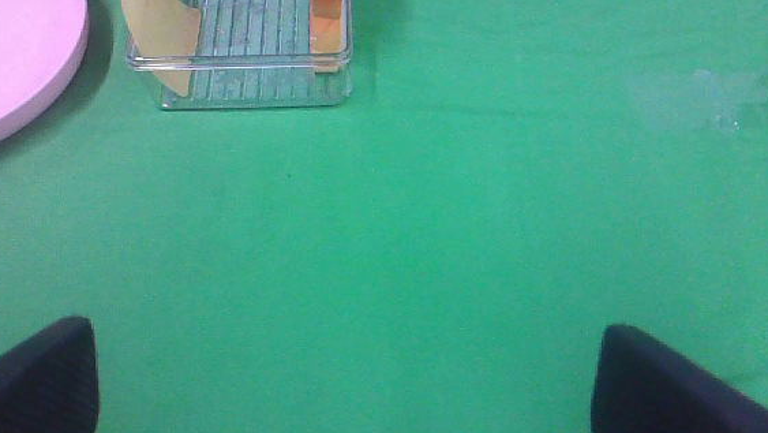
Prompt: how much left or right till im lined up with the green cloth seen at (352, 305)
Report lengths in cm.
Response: It comes to 0.5 cm right.

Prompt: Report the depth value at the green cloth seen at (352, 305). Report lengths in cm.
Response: Around 35.2 cm.

